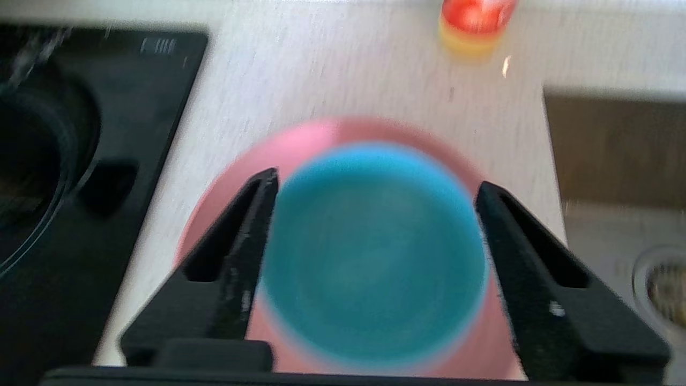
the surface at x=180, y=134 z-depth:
27.5 centimeters
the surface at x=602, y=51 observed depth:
30.3 centimeters
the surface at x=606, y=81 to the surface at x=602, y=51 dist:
3.3 centimeters
